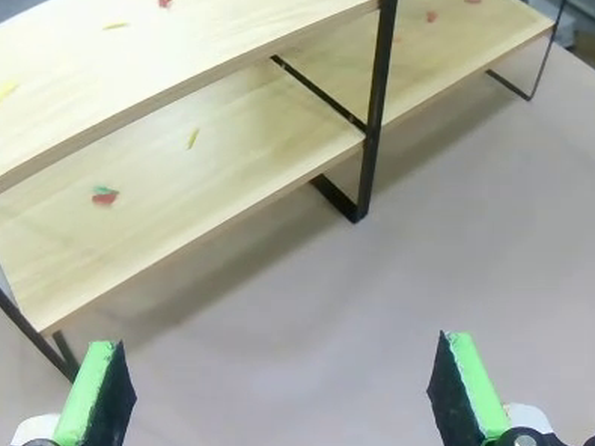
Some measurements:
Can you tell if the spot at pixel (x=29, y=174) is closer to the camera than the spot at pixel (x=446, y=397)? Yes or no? no
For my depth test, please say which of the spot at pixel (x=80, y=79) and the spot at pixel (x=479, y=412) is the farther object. the spot at pixel (x=80, y=79)
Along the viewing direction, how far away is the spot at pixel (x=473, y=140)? 81.2 centimetres
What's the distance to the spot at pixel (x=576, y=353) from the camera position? 60.9 centimetres
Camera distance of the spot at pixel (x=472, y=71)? 66.5 centimetres
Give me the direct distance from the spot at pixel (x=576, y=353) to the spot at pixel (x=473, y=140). 36.1 centimetres
